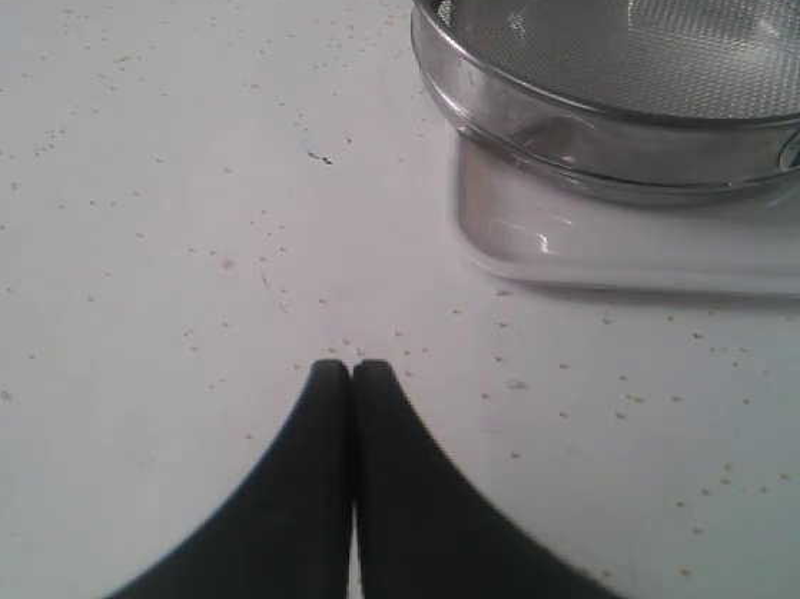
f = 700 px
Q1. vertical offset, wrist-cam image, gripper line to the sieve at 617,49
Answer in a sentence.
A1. I'd say 1.3 inches up.

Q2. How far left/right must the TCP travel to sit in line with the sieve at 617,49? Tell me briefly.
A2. Estimate: 5.0 inches to the right.

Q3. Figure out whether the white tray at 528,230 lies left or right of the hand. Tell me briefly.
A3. Going by the photo, right.

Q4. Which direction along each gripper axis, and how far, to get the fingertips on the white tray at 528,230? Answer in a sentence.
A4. Go 2.9 inches to the right, 1.2 inches down and 6.4 inches forward.

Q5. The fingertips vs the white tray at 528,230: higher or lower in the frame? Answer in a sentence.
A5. In the frame, the fingertips appear lower than the white tray at 528,230.

